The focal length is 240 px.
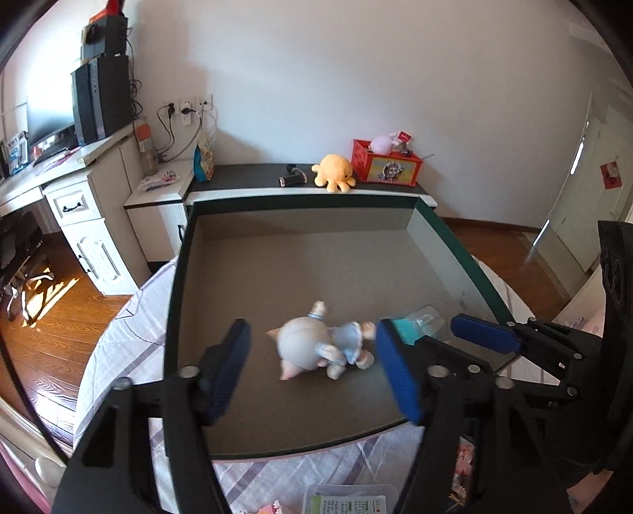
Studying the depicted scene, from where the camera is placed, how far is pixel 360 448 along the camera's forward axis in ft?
0.44

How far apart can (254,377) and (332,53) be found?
49.65 inches

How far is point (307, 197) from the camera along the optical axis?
0.859ft

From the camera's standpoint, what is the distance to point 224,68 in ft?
2.64

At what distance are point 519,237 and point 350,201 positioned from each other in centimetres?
266.3

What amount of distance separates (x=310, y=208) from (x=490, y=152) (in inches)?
71.48

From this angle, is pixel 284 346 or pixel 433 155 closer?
pixel 284 346

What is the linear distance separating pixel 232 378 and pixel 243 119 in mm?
1208

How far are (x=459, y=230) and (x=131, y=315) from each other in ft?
6.73

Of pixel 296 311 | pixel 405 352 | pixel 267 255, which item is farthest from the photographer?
pixel 267 255

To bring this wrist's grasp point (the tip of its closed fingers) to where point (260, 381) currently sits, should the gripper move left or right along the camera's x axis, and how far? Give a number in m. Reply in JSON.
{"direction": "left", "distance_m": 0.038}

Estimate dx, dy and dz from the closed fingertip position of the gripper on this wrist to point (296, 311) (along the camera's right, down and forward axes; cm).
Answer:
(-1.2, 1.1, 8.2)

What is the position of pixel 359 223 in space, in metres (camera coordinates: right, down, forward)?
(0.061, -0.045, 0.299)

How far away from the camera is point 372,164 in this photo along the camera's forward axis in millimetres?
1070

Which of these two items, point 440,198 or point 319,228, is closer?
point 319,228

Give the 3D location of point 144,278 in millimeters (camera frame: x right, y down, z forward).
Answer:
(-824, 91, 1004)

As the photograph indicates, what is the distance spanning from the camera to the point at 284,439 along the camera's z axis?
0.438 ft

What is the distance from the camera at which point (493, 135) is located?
1192 millimetres

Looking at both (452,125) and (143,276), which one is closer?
(143,276)

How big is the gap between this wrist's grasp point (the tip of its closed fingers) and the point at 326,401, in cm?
7.5

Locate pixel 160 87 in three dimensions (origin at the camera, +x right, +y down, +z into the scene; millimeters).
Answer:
(-720, -826, 772)

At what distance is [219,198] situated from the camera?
236 millimetres

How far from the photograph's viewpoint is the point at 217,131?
101.6 cm

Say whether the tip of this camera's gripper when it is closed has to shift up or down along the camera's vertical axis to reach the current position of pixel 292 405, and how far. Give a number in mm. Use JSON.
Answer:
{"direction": "down", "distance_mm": 70}

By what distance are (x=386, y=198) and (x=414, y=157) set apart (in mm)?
1046

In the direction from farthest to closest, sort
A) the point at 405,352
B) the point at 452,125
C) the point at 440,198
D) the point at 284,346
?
the point at 440,198 > the point at 452,125 > the point at 284,346 > the point at 405,352

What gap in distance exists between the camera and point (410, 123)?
1.13 m
